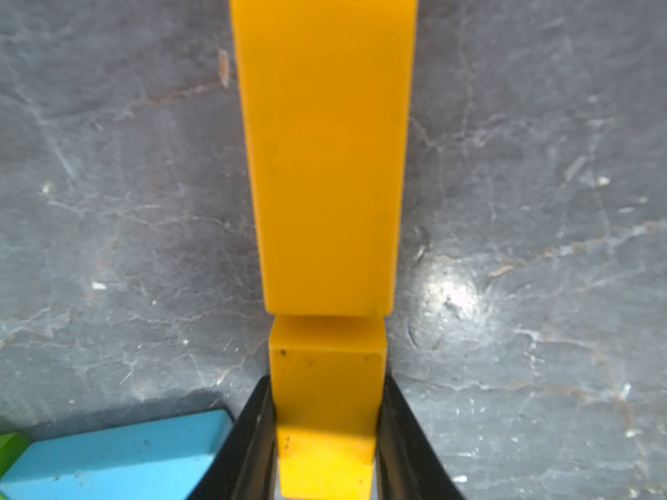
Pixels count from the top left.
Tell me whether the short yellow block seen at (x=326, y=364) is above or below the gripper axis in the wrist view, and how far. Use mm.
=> up by 24
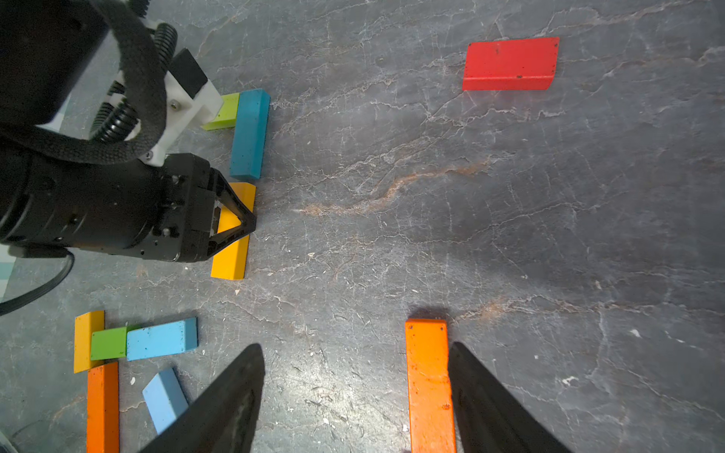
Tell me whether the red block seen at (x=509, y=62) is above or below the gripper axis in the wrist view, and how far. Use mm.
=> up by 102
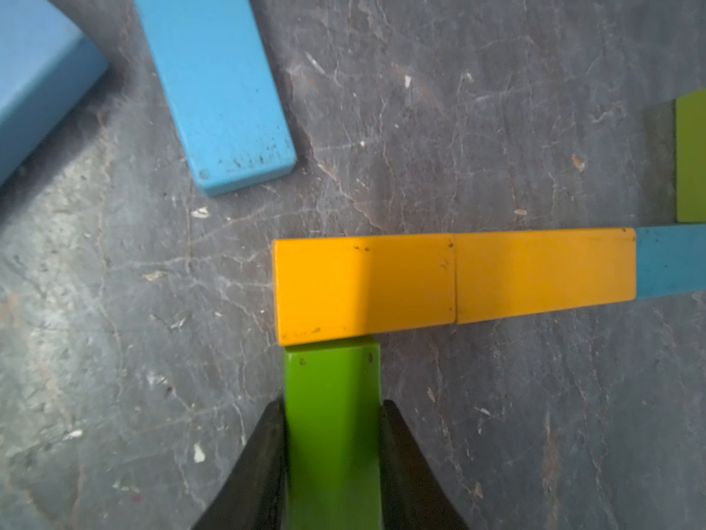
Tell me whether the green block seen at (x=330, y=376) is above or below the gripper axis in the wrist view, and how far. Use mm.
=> up by 21
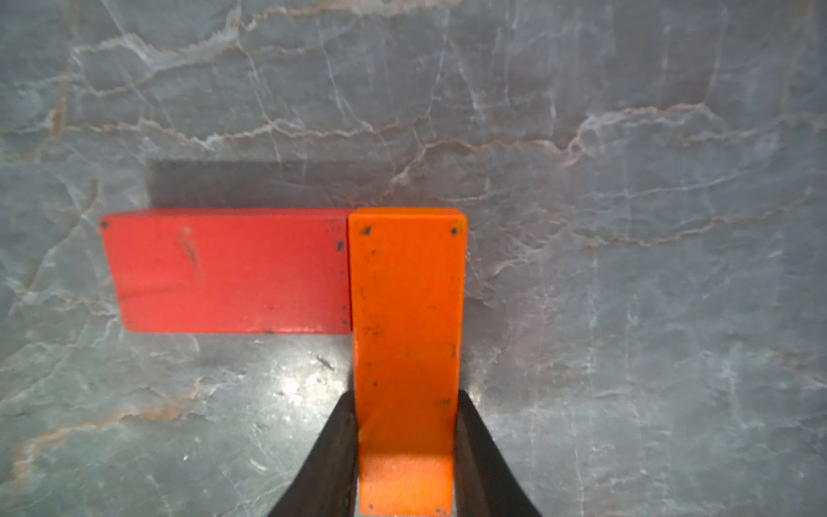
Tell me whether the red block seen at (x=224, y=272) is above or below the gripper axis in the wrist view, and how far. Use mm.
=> up by 51
